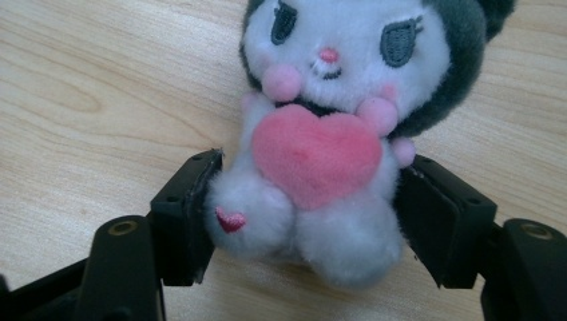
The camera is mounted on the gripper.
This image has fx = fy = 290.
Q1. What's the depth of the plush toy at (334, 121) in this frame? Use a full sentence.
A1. The camera sees the plush toy at (334, 121) at a depth of 67mm.

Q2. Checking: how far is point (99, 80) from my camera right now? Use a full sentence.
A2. As far as I can tell, point (99, 80) is 116mm from the camera.

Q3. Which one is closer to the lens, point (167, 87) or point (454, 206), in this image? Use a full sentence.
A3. When point (167, 87) and point (454, 206) are compared by distance to the camera, the closer is point (454, 206).

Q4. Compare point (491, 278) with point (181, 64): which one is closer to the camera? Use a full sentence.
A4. Comparing point (491, 278) with point (181, 64), the nearer to the camera is point (491, 278).

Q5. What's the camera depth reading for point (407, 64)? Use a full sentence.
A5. Relative to the camera, point (407, 64) sits at a depth of 72mm.

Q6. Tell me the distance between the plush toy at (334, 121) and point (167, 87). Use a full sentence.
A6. Between the plush toy at (334, 121) and point (167, 87), the distance is 79mm.

